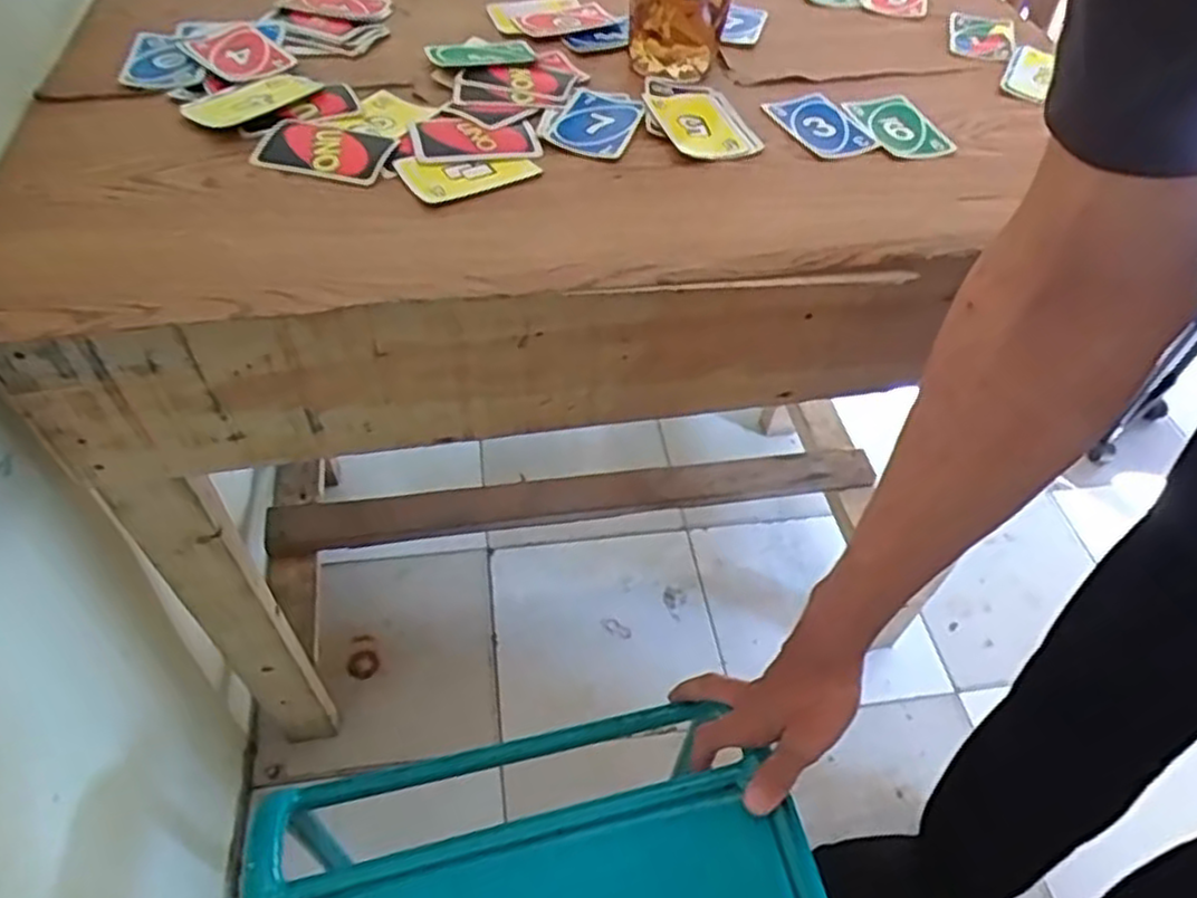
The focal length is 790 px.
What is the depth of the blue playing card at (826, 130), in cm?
60.0
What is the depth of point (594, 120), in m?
0.574
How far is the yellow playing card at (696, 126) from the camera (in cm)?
58.6
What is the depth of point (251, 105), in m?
0.557
